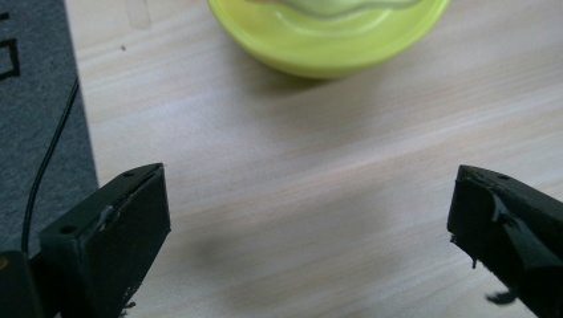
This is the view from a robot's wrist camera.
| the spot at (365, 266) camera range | 11.9cm |
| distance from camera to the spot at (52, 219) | 75.3cm |
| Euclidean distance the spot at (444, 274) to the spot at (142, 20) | 17.8cm |
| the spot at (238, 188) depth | 12.3cm |
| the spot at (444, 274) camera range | 11.9cm |
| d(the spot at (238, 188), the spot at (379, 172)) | 6.2cm |
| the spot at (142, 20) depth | 13.7cm |
